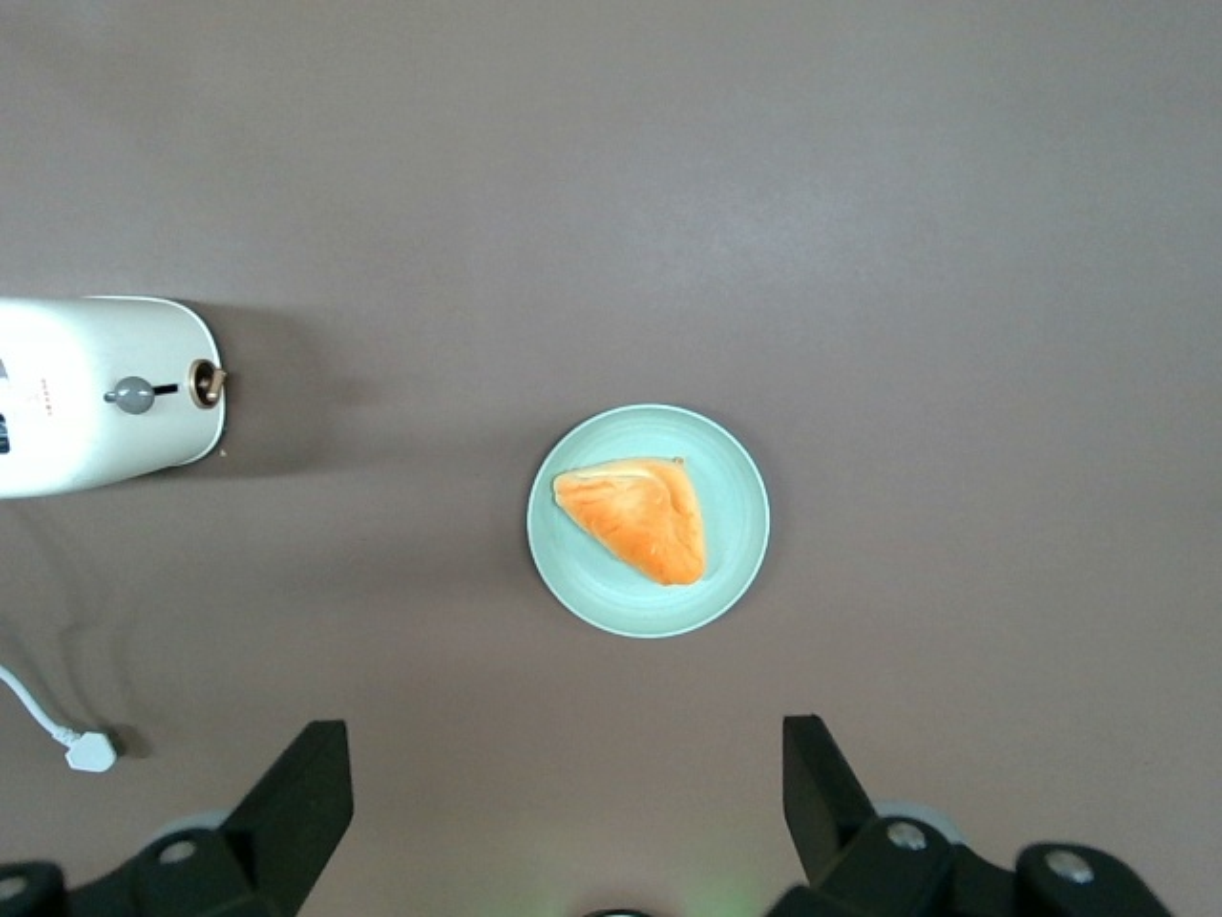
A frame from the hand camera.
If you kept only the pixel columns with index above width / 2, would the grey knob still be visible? no
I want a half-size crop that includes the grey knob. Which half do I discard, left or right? right
